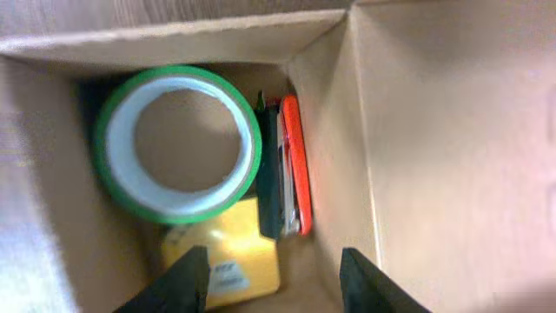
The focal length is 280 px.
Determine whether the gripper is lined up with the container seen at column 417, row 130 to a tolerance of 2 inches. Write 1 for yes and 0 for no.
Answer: 0
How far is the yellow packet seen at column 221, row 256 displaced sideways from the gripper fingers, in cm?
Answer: left by 3.9 centimeters
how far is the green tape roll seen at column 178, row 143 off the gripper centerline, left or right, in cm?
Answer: left by 7.2 centimeters
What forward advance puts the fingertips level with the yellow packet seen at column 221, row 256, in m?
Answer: 0.084 meters
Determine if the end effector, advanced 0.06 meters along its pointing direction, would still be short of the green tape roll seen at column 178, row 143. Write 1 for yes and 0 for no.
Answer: 1
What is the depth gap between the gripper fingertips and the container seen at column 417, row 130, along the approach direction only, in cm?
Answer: 5.8 centimeters
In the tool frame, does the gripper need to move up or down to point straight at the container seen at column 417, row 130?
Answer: up
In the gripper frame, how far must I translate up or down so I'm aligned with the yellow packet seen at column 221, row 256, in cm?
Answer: down by 8.0 centimeters
